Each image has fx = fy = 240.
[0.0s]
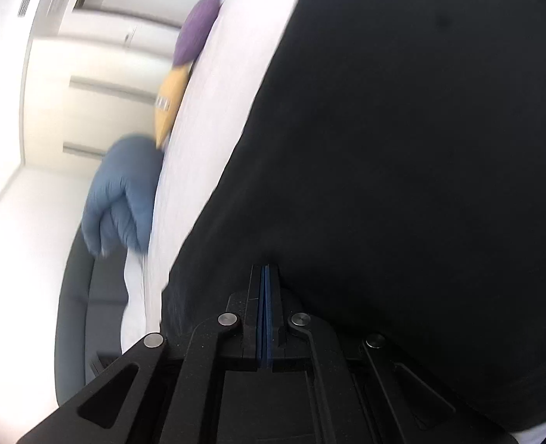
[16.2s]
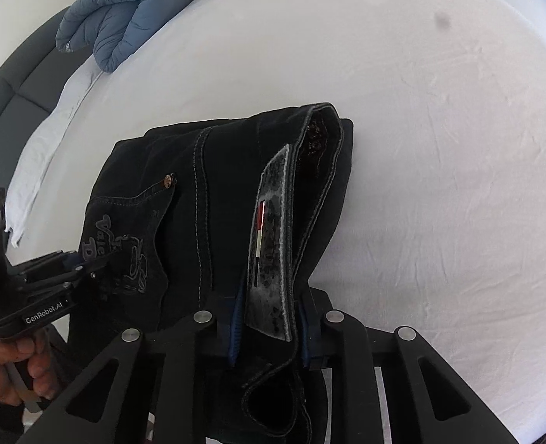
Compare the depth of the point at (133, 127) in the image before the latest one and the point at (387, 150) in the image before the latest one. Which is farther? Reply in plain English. My answer is the point at (133, 127) in the image before the latest one.
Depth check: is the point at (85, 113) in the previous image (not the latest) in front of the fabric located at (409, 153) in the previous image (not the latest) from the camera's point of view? No
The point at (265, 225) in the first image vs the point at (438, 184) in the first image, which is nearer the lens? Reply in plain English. Going with the point at (438, 184) in the first image.
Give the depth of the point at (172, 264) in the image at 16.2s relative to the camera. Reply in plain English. 160 millimeters or so.
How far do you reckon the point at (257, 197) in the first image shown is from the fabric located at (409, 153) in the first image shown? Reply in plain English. Somewhere around 90 millimeters.
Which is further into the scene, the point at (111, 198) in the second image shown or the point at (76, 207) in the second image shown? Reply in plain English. The point at (76, 207) in the second image shown is deeper.
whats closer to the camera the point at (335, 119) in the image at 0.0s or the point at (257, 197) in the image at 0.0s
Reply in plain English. The point at (335, 119) in the image at 0.0s, it seems.
